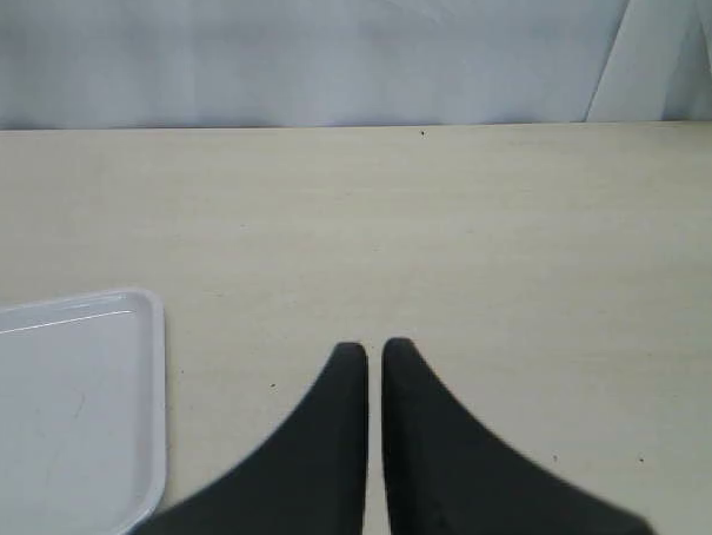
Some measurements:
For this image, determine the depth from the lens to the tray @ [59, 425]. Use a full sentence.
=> From where the picture was taken, the tray @ [59, 425] is about 335mm away.
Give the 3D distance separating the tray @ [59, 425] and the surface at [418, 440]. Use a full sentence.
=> The Euclidean distance from the tray @ [59, 425] to the surface at [418, 440] measures 319mm.
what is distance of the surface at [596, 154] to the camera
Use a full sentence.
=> The distance from the camera to the surface at [596, 154] comes out to 648mm.
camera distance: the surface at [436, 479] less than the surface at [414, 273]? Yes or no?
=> Yes.
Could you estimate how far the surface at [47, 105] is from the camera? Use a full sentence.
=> Seen from the camera, the surface at [47, 105] lies at a depth of 636mm.
